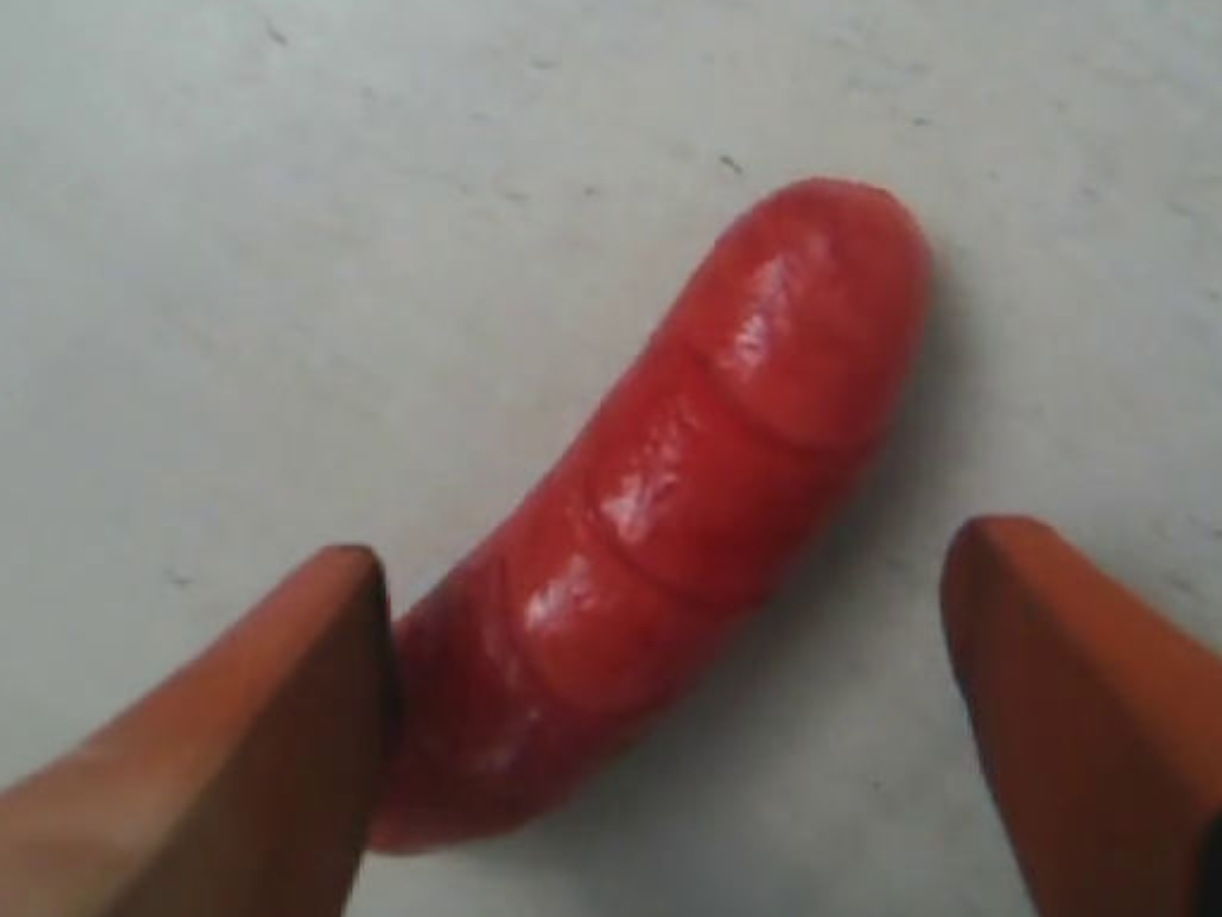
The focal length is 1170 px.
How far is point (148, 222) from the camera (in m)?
0.152
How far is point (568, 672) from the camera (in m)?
0.122
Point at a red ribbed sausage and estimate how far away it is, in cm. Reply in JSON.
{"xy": [677, 496], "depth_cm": 12.1}
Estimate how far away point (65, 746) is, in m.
0.156
